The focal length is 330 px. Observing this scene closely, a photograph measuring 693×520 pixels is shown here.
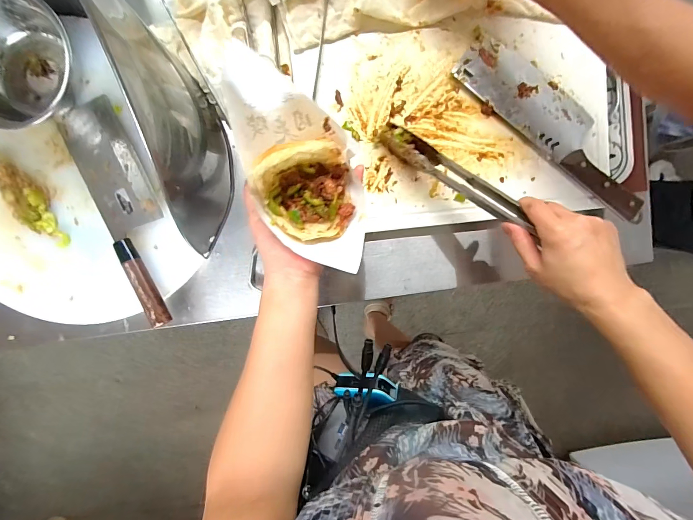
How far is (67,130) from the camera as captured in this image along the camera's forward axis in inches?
17.58

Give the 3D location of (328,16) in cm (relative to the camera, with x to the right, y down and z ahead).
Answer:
(-2.3, -30.3, 41.4)

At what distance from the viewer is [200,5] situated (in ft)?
1.422

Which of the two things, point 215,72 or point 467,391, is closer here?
point 215,72

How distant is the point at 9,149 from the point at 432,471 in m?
0.644

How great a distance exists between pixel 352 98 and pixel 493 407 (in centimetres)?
47.3

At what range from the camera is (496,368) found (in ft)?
4.361

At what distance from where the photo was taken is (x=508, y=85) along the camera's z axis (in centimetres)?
42.2

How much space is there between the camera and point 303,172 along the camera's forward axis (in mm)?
356

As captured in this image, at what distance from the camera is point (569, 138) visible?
42.7 centimetres

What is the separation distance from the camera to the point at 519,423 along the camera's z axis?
459 millimetres

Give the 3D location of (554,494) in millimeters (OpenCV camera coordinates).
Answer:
(123, 138, 196)

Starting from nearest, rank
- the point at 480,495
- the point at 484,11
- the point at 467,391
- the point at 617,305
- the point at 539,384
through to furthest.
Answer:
the point at 480,495 → the point at 617,305 → the point at 484,11 → the point at 467,391 → the point at 539,384

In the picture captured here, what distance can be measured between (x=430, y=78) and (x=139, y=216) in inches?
16.60

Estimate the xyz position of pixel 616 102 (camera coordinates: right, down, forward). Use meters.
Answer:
(0.355, -0.207, 0.436)

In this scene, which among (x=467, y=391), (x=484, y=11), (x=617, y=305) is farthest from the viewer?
(x=467, y=391)

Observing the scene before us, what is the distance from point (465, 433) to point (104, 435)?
159.7 centimetres

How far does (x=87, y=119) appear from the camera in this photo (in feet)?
1.467

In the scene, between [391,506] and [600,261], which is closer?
[391,506]

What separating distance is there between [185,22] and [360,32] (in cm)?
22.8

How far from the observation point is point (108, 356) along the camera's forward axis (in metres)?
1.349

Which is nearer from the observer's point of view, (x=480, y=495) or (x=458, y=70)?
(x=480, y=495)

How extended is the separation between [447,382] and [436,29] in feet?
1.632
